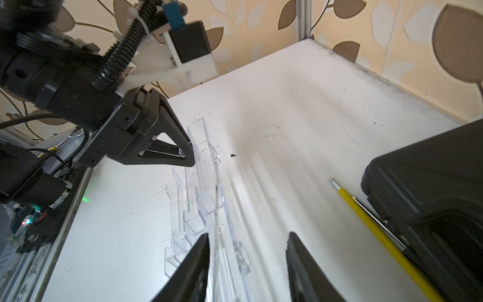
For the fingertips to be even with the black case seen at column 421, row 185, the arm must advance 7 cm.
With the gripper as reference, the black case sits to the right.
